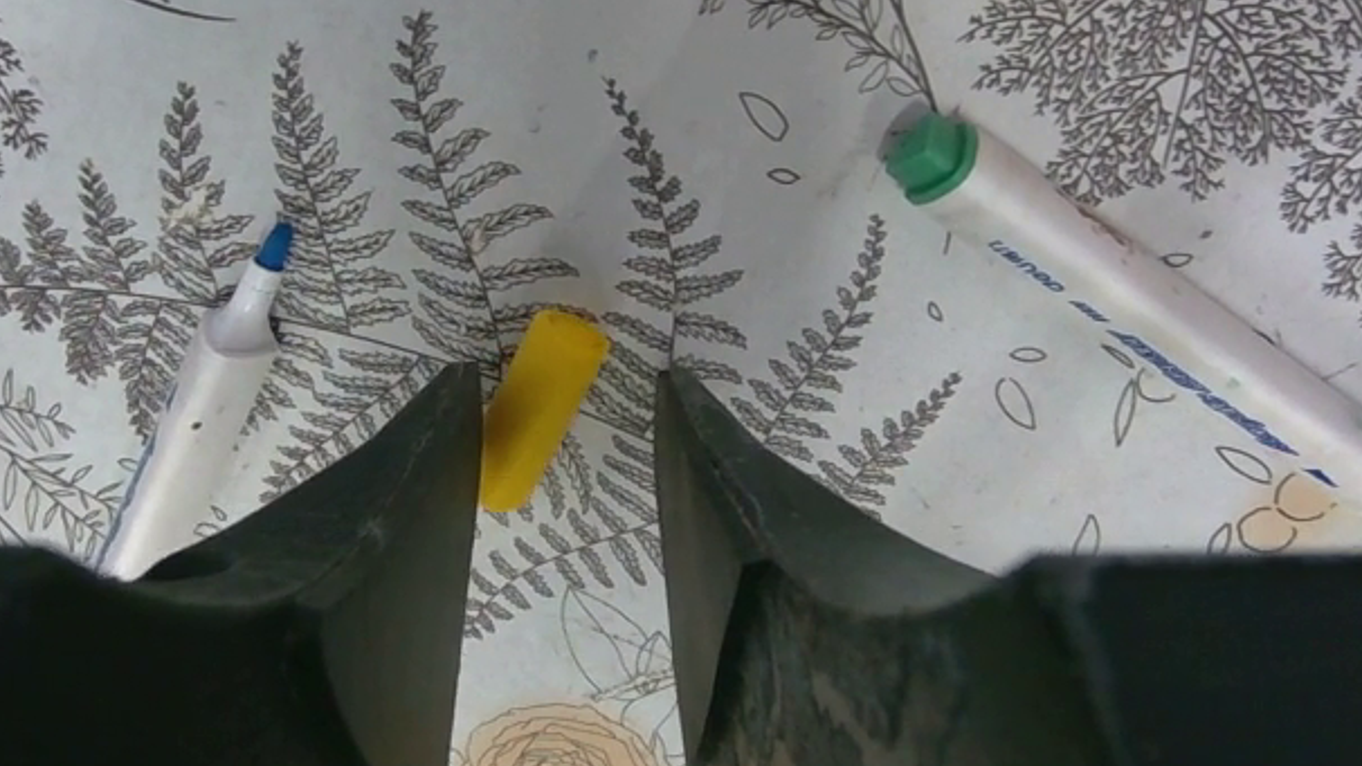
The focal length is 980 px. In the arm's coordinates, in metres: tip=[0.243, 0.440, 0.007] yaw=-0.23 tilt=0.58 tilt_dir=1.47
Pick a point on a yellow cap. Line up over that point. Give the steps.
Yellow cap: pixel (565, 344)
Where the gripper would land: (564, 385)
Error right in the picture ≈ 0.000 m
Error up in the picture ≈ 0.007 m
Picture right, in the arm's axes = (cos(yaw), sin(yaw)) = (cos(-0.23), sin(-0.23)) = (0.974, -0.228)
Picture up, in the arm's axes = (-sin(yaw), cos(yaw)) = (0.228, 0.974)
Move = error right · picture right + error up · picture up = 0.000 · (0.974, -0.228) + 0.007 · (0.228, 0.974) = (0.002, 0.007) m
New position = tip + move = (0.243, 0.440) + (0.002, 0.007) = (0.245, 0.447) m
Distance to move = √(0.002² + 0.007²) = 0.007 m
Lined up already (within 0.02 m)? 0.007 < 0.02, so yes
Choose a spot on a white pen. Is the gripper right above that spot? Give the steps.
White pen: pixel (187, 461)
Where the gripper would land: (564, 385)
Error right in the picture ≈ -0.058 m
Error up in the picture ≈ -0.012 m
Picture right, in the arm's axes = (cos(yaw), sin(yaw)) = (cos(-0.23), sin(-0.23)) = (0.974, -0.228)
Picture up, in the arm's axes = (-sin(yaw), cos(yaw)) = (0.228, 0.974)
Move = error right · picture right + error up · picture up = -0.058 · (0.974, -0.228) + (-0.012) · (0.228, 0.974) = (-0.059, 0.002) m
New position = tip + move = (0.243, 0.440) + (-0.059, 0.002) = (0.184, 0.442) m
Distance to move = √((-0.059)² + 0.002²) = 0.059 m
Lined up (within 0.02 m)? 0.059 ≥ 0.02, so no
